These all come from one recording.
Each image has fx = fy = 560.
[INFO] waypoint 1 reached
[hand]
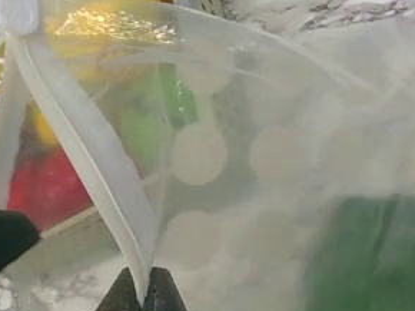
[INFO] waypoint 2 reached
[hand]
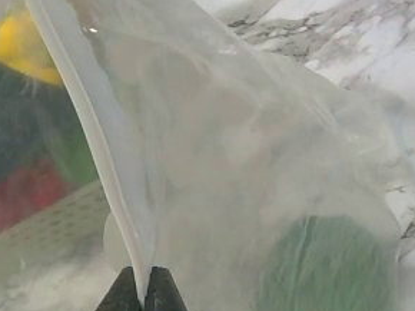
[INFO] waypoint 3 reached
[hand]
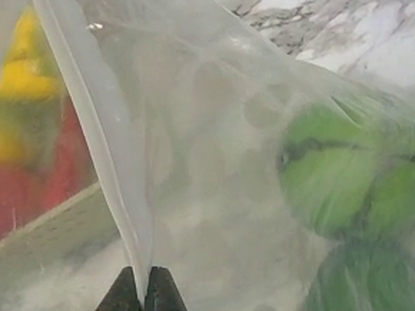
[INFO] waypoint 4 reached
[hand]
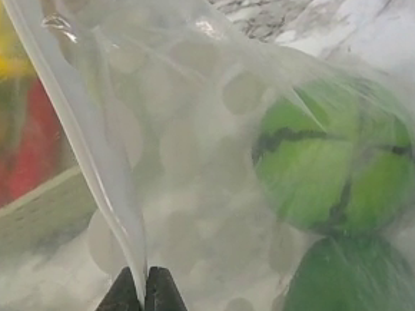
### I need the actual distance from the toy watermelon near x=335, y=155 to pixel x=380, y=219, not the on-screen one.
Approximately 4.6 cm.

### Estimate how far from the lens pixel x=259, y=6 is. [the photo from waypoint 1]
Close to 46.0 cm.

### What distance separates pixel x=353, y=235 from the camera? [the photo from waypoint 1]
Its depth is about 36.6 cm.

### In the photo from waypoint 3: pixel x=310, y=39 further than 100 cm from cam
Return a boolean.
False

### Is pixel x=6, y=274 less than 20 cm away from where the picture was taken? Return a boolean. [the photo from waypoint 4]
False

